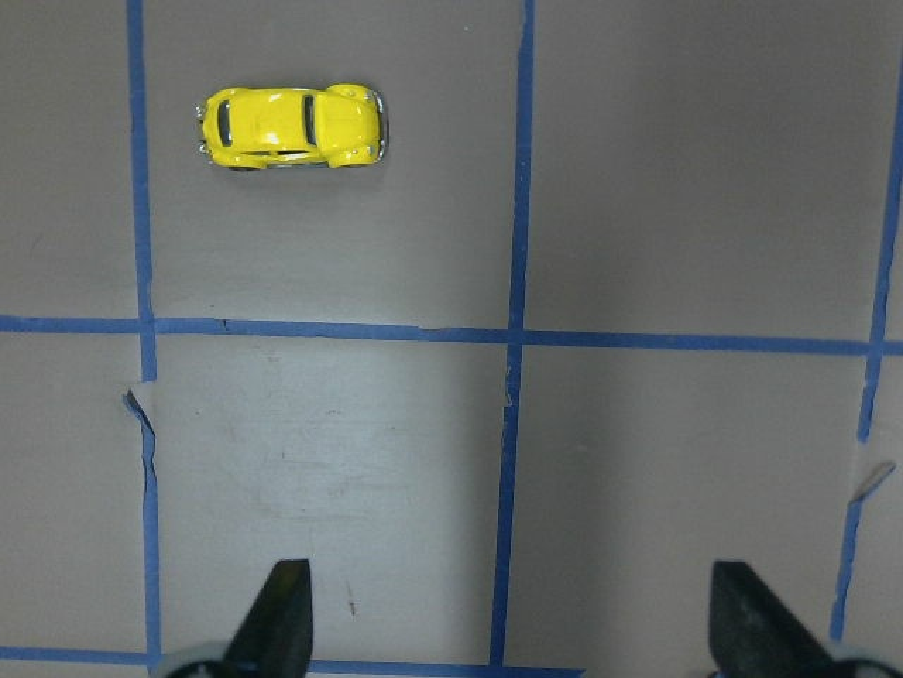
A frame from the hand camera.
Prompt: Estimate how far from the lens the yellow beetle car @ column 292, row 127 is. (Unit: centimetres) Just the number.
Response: 38

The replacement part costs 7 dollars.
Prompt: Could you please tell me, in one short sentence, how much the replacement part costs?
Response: The replacement part costs 7 dollars.

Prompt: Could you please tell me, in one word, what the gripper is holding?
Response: Nothing

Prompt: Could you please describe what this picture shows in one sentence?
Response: A yellow toy car sits on a grey surface marked with a grid of blue tape, with two dark gripper fingers visible at the bottom edge.

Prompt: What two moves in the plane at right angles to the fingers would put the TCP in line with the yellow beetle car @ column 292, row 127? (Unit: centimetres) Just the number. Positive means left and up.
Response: (+11, +16)

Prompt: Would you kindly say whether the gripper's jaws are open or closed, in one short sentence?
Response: The gripper's jaws are open.

